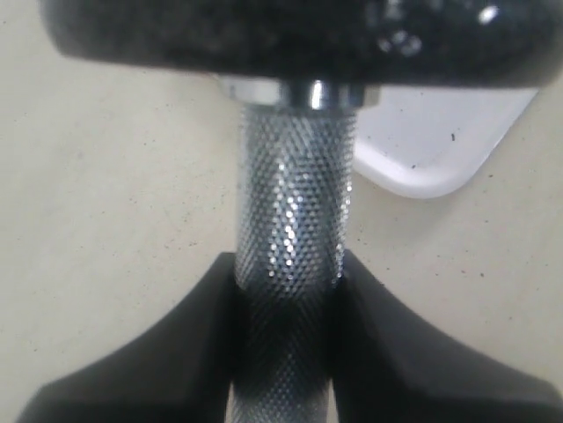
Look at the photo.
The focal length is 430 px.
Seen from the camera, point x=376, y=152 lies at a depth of 23.2 centimeters.
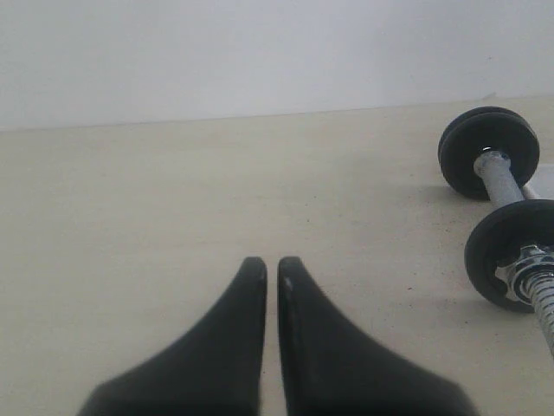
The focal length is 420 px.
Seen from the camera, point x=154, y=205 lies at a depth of 43.8 centimeters.
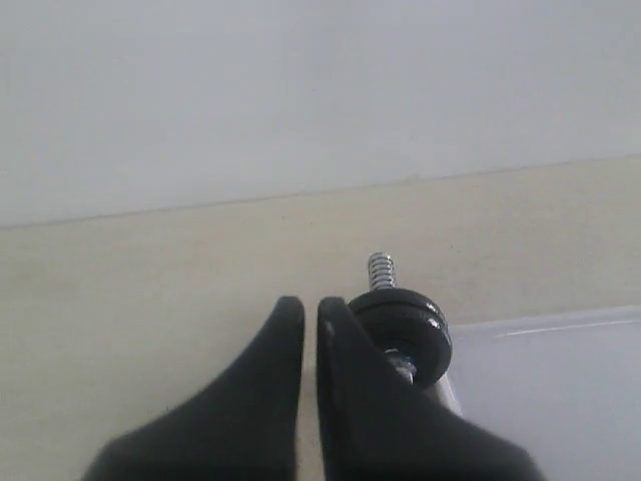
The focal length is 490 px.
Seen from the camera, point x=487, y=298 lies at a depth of 46.9 centimeters.
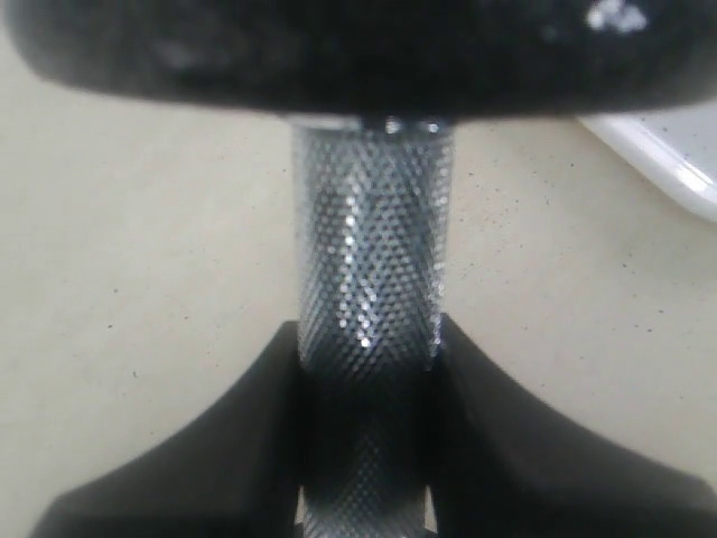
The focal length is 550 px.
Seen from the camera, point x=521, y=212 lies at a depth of 22.3 centimeters.
